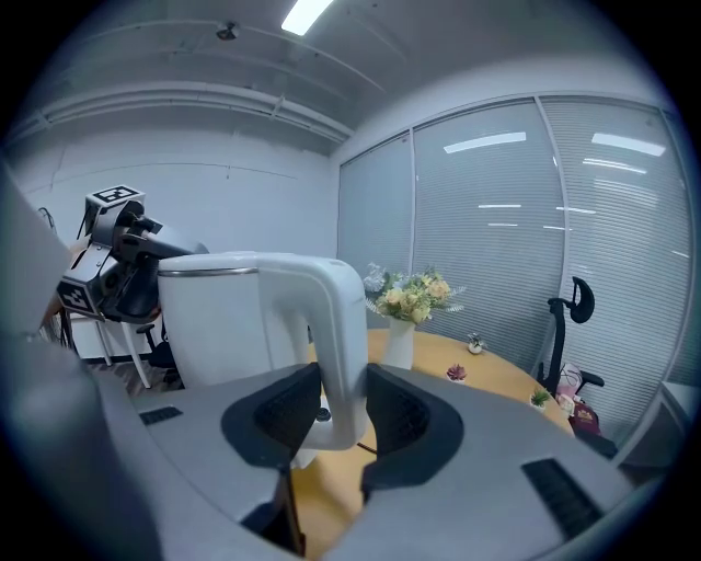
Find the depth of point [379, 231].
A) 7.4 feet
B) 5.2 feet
B)
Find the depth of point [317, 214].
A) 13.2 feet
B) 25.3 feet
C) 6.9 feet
C)
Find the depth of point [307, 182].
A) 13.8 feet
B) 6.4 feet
B)
